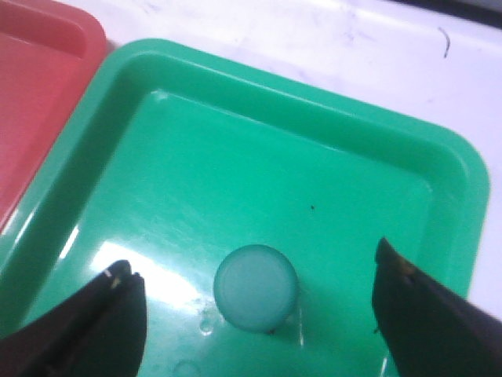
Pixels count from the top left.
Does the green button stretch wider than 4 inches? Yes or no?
No

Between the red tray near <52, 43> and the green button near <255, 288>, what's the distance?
10.1 inches

